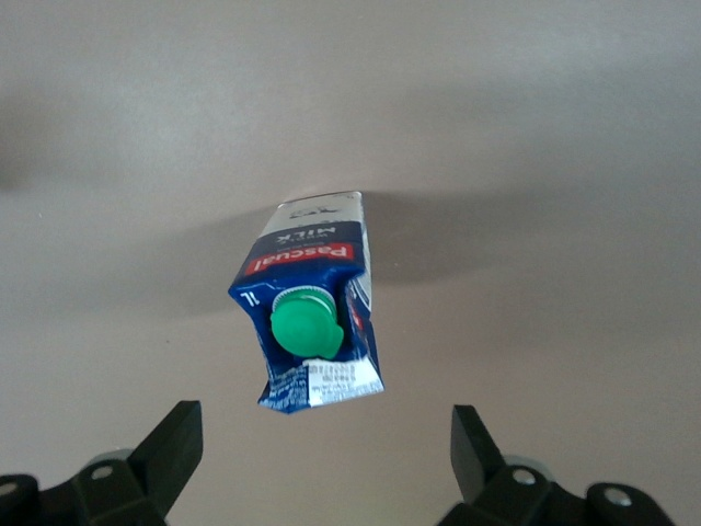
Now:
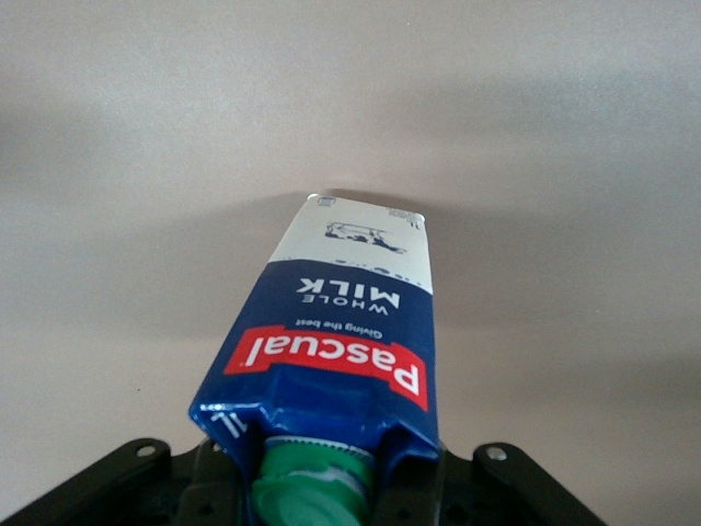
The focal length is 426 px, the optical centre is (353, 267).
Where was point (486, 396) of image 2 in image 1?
[456, 318]
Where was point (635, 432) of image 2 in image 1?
[580, 338]
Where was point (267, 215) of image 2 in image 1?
[264, 180]
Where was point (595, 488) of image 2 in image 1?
[554, 391]
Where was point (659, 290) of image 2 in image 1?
[582, 216]
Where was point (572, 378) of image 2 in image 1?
[523, 296]
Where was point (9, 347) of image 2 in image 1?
[57, 313]
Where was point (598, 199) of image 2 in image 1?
[524, 145]
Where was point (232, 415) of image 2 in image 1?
moved
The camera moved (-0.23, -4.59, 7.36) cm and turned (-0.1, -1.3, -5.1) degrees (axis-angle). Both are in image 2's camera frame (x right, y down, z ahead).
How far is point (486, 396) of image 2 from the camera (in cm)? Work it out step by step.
In image 1: (456, 318)
Lens distortion: small
With the camera's turn undone = (456, 318) rotated by (0.1, 1.3, 5.1) degrees = (461, 327)
Disparity in y = 327 - 396 = -69 px
Pixels from centre = 327 - 267 = 60 px
Depth = (focal length * move down - pixels from centre * move ahead) / disparity = (426 * (-4.59) - 60 * 7.36) / (-69) = (-1955.34 - 441.6) / (-69) = -2396.94 / (-69) = 34.7 cm
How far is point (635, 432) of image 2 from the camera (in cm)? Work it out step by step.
In image 1: (580, 338)
Lens distortion: small
With the camera's turn undone = (580, 338) rotated by (0.1, 1.3, 5.1) degrees = (585, 359)
Disparity in y = 359 - 432 = -73 px
Pixels from centre = 359 - 267 = 92 px
Depth = (focal length * move down - pixels from centre * move ahead) / disparity = (426 * (-4.59) - 92 * 7.36) / (-73) = (-1955.34 - 677.12) / (-73) = -2632.46 / (-73) = 36.1 cm
